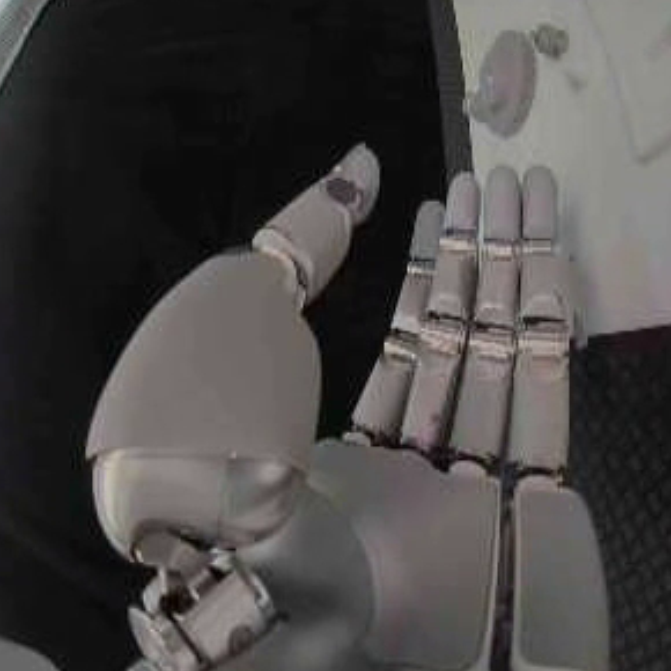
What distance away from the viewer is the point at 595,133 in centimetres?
10.2

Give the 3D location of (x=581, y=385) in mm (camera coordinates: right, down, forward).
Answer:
(123, 25, 132)

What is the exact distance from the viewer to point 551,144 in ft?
0.450

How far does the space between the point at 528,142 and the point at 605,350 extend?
11.4 centimetres

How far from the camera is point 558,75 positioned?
0.120 meters

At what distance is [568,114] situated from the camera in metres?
0.119

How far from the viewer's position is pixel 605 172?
3.96 inches

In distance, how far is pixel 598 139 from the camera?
0.332 feet

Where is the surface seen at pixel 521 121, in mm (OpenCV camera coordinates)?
(123, -106, 163)

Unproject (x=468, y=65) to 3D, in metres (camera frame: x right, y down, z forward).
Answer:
(0.134, -0.207, 0.244)

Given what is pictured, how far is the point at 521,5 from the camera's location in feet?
0.452

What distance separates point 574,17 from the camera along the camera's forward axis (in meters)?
0.095

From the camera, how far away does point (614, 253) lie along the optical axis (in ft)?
0.334
